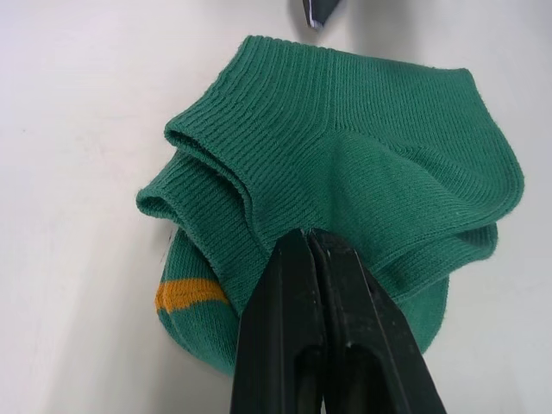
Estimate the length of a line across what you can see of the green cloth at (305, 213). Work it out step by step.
Physical size: about 9.7 cm
Edges: (144, 188), (495, 244)
Apparent size = sqrt((495 - 144)^2 + (244 - 188)^2) = 355 px
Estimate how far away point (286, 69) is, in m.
0.111
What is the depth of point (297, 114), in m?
0.106
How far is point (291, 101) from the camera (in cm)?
10.6
